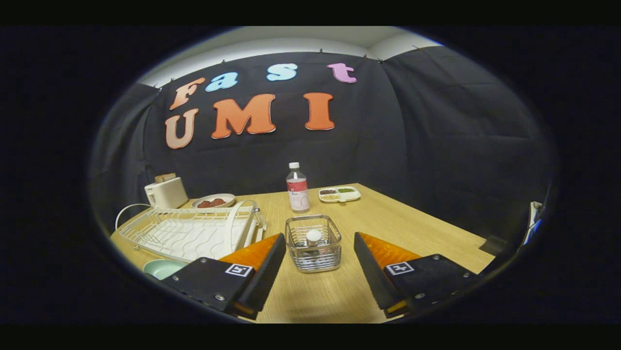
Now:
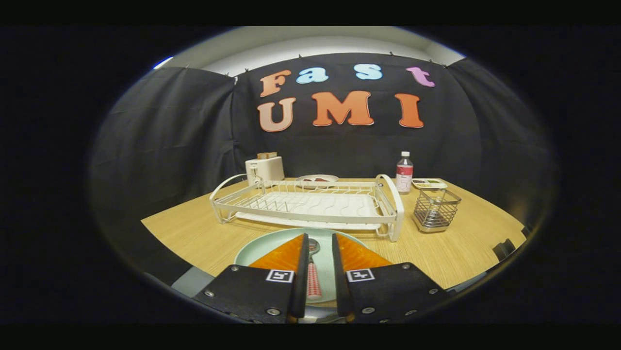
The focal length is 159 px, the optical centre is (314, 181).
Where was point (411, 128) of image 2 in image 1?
[319, 131]
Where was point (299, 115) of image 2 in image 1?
[200, 128]
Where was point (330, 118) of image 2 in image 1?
[229, 128]
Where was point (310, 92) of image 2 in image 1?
[214, 101]
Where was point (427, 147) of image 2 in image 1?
[339, 150]
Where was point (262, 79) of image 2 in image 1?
[177, 90]
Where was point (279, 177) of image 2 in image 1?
[180, 200]
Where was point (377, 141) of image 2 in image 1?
[279, 150]
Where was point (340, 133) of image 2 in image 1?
[241, 144]
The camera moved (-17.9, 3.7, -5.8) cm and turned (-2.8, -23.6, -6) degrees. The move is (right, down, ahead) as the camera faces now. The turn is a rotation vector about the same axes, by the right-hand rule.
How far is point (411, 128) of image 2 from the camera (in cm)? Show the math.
In image 1: (319, 131)
Lens distortion: too large to triangulate
Estimated depth ≈ 71.2 cm
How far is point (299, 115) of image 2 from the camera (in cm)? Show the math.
In image 1: (200, 128)
Lens distortion: too large to triangulate
Estimated depth ≈ 86.3 cm
